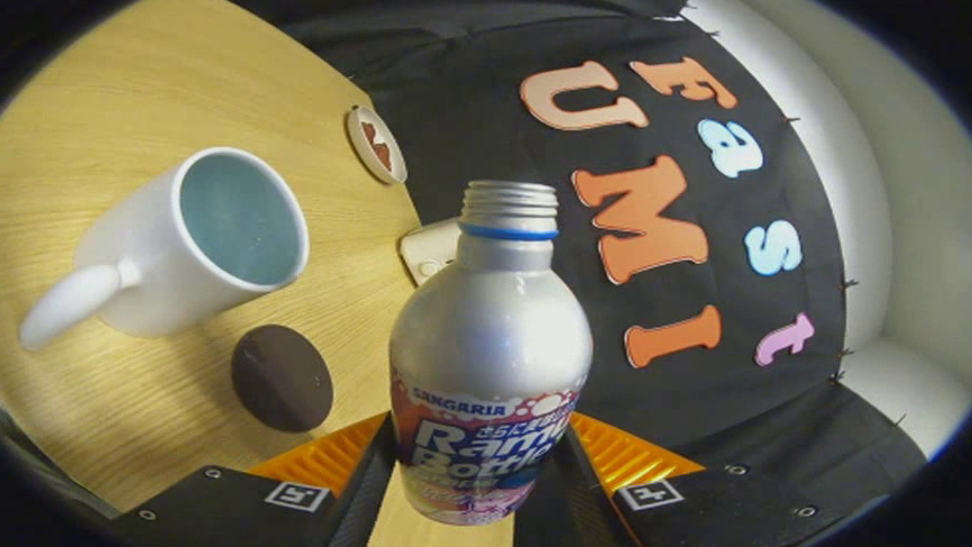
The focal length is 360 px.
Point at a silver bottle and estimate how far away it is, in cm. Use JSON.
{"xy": [489, 340], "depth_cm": 9.7}
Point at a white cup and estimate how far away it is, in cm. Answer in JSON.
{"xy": [185, 246], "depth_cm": 9.6}
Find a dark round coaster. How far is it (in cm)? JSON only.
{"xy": [282, 377], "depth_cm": 22.7}
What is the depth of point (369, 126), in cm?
59.1
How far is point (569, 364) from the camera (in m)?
0.104
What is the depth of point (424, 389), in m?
0.103
